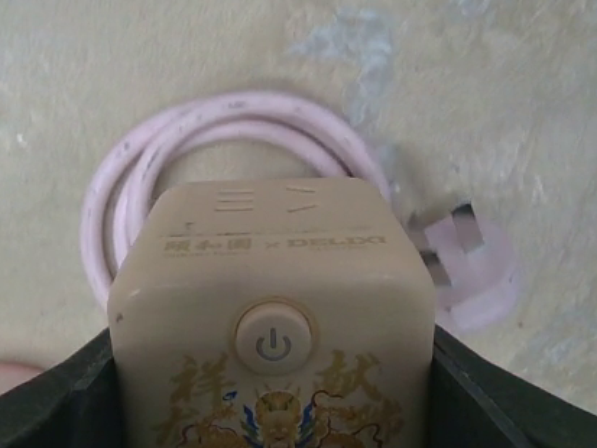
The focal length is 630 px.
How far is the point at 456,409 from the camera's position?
0.350 ft

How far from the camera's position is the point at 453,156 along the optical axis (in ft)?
0.670

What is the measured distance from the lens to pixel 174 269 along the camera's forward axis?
10.6 centimetres

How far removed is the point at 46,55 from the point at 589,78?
167 millimetres

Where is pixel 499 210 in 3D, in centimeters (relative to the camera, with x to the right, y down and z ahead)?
(6.7, -0.5, 21.1)

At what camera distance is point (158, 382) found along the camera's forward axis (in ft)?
0.346

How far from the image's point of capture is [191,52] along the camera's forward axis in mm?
188

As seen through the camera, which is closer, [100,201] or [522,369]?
[100,201]

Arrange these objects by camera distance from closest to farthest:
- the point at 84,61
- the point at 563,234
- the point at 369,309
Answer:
the point at 369,309 → the point at 84,61 → the point at 563,234

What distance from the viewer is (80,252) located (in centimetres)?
20.6

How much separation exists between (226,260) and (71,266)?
4.63 inches

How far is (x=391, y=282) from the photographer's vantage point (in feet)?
0.343

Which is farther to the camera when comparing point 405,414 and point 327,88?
point 327,88

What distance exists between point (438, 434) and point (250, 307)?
0.146 feet

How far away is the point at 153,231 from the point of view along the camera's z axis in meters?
0.123

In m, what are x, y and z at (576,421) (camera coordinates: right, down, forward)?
(0.039, 0.027, 0.087)

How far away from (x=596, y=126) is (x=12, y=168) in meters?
0.187

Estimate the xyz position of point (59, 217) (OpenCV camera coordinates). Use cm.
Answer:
(-7.7, -0.2, 20.2)

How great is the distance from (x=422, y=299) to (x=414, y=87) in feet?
0.349

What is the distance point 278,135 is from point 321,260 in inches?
3.78

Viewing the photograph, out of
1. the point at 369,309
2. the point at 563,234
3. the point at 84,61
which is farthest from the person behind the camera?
the point at 563,234

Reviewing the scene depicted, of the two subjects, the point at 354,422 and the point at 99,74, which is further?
the point at 99,74

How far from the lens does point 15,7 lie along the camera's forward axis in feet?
0.591
